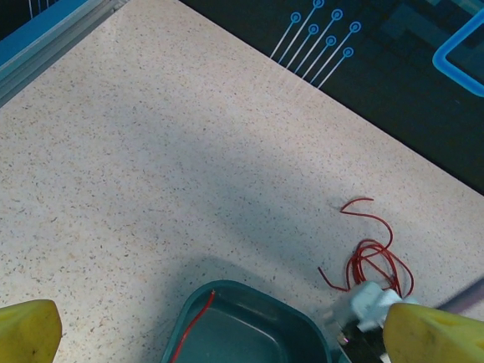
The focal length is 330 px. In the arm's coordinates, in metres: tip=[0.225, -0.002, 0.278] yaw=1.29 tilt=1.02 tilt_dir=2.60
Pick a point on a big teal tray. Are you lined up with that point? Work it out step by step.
Big teal tray: at (251, 334)
Going straight down, the gripper lands at: (114, 358)
Error right in the image ~ 0.146 m
Error up in the image ~ 0.028 m
Image right, in the arm's axes = (cos(yaw), sin(yaw)) = (cos(1.29), sin(1.29)) = (0.277, 0.961)
Image up, in the arm's axes = (-sin(yaw), cos(yaw)) = (-0.961, 0.277)
Move = error right * image right + error up * image up = 0.146 * (0.277, 0.961) + 0.028 * (-0.961, 0.277) = (0.014, 0.148) m
New position = tip + move = (0.225, -0.002) + (0.014, 0.148) = (0.239, 0.146) m
Distance to move = sqrt(0.014**2 + 0.148**2) = 0.149 m
Lined up (within 0.02 m)? 0.149 >= 0.02, so no
